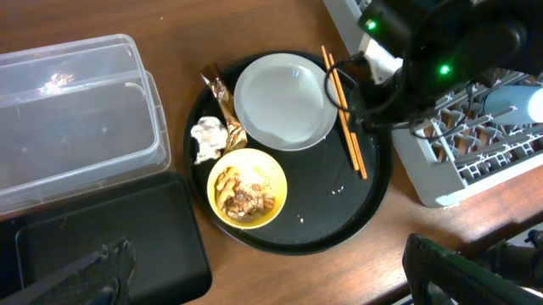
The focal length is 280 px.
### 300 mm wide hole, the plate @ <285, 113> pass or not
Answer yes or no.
yes

